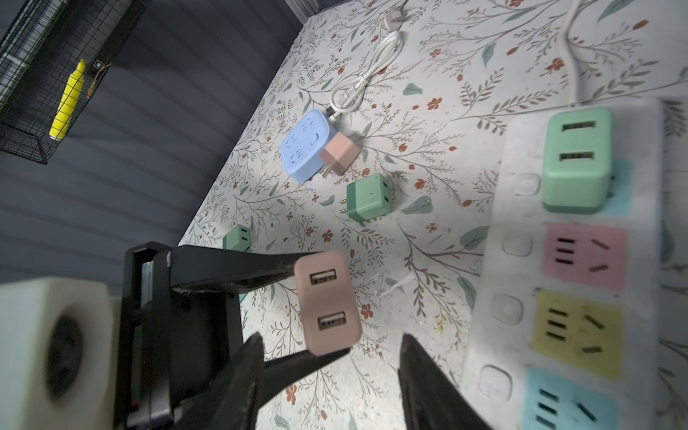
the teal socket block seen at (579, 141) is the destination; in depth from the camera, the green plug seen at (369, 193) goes closer
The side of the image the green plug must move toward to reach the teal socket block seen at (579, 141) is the right.
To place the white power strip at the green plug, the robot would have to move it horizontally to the left in the image.
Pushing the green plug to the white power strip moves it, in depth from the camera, closer
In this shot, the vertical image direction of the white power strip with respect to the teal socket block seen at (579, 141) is down.
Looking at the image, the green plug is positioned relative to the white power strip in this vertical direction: up.
